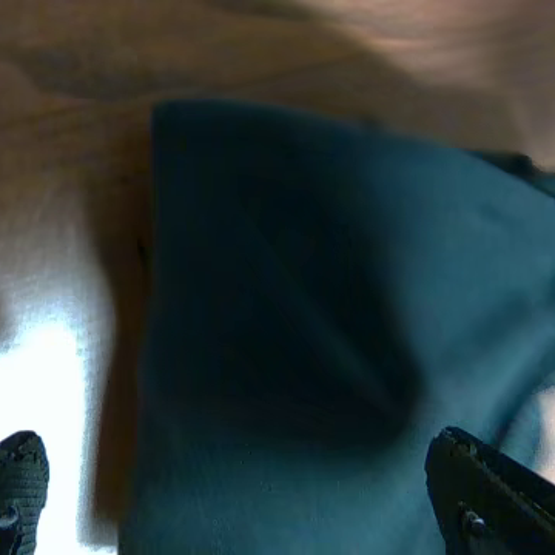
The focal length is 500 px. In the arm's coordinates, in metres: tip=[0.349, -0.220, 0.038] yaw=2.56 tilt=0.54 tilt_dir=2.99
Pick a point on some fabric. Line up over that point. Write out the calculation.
Fabric: pixel (401, 278)
Where the gripper would land: (158, 371)
Gap right in the image: about 0.081 m
Gap up in the image: about 0.017 m
Image right, in the arm's axes = (cos(yaw), sin(yaw)) = (cos(2.56), sin(2.56)) = (-0.836, 0.549)
Image up, in the arm's axes = (-sin(yaw), cos(yaw)) = (-0.549, -0.836)
Move = gap right * image right + gap up * image up = 0.081 * (-0.836, 0.549) + 0.017 * (-0.549, -0.836) = (-0.077, 0.030) m
Goal = tip + move = (0.349, -0.220) + (-0.077, 0.030) = (0.272, -0.190) m
Distance to move = sqrt((-0.077)^2 + 0.030^2) = 0.083 m
Already lined up (within 0.02 m)? 0.083 >= 0.02, so no
